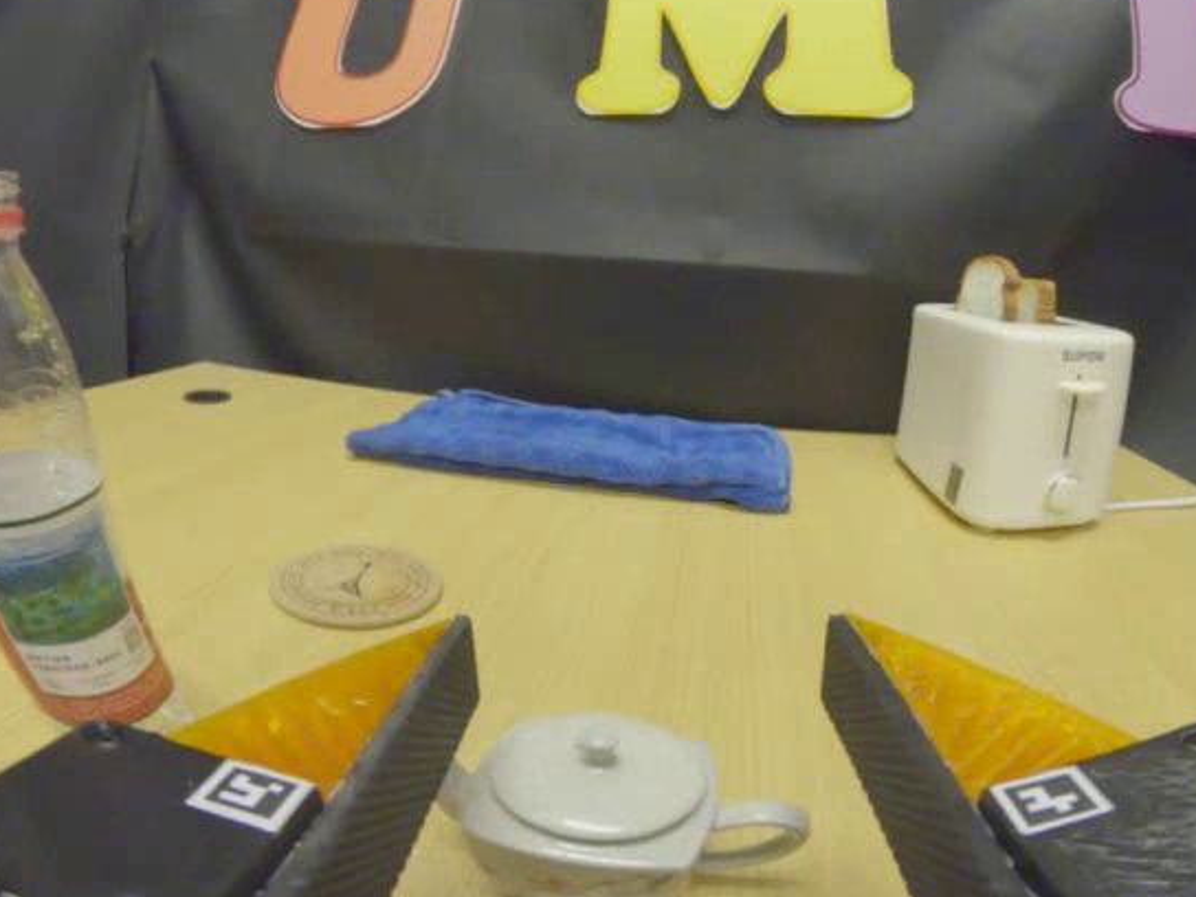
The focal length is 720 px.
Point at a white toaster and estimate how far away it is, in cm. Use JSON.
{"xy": [1012, 392], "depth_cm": 47.0}
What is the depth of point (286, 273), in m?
0.977
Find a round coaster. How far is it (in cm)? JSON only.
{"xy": [357, 583], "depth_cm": 35.2}
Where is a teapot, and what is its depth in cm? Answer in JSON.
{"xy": [592, 814], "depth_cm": 13.2}
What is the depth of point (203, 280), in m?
1.051
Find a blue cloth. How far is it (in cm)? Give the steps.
Pixel: (493, 436)
Edge pixels: (394, 420), (789, 471)
Size in pixels = √((789 - 394)² + (471 - 420)²) = 398 px
Actual size ≈ 34.2 cm
Distance from the camera = focal length · actual size / size in pixels = 720 · 34.2 / 398 = 61.9 cm
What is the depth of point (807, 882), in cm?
16.1
